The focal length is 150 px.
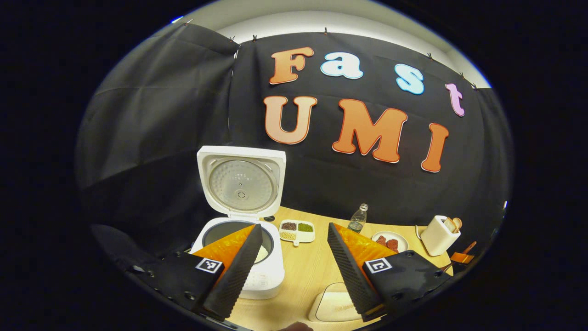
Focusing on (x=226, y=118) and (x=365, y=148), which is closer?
(x=365, y=148)

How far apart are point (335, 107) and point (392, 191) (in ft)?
1.858

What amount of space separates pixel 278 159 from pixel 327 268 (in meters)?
0.446

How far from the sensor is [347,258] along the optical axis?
7.9cm

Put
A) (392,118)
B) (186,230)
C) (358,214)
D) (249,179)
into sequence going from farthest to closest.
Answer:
(186,230), (392,118), (358,214), (249,179)

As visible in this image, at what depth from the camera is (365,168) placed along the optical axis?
0.669 m

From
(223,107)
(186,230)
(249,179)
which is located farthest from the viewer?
(223,107)

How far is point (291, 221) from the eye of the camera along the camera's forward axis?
66.9 centimetres

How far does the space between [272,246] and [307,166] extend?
1.778 feet

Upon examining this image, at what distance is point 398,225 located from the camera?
0.630 m

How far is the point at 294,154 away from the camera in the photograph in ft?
2.677

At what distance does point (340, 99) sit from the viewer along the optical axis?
64.6 cm

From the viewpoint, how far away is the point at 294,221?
26.41 inches

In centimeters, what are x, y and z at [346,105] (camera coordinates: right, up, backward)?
(26.2, 34.3, -63.5)

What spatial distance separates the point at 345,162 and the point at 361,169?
0.304ft

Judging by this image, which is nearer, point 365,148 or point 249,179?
point 249,179

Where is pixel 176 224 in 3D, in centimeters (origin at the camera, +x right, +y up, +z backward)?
(-71.0, -39.6, -61.2)

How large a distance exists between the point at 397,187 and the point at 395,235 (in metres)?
0.276

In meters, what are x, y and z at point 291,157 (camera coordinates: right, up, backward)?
(-0.009, 0.055, -0.825)

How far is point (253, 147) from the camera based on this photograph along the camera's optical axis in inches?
37.52

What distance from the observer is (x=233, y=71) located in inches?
32.24

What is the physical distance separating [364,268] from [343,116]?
0.725 m

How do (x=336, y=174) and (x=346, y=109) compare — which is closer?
(x=346, y=109)
